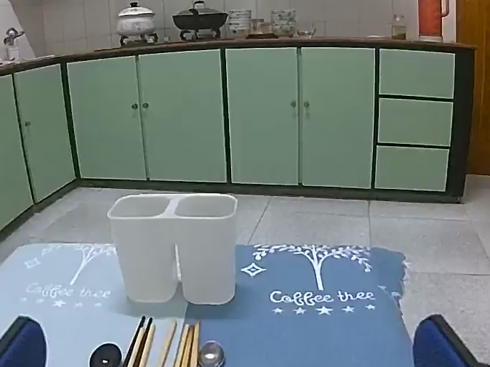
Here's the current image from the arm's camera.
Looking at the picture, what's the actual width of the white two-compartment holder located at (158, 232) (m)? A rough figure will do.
approx. 0.14 m
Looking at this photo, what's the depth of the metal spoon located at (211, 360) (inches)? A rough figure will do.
approx. 17 in
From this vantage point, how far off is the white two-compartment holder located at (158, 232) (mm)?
approx. 514 mm
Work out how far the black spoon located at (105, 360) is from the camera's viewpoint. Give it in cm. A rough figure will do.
approx. 43 cm
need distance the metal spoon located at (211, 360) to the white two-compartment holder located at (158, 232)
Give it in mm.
approx. 161 mm
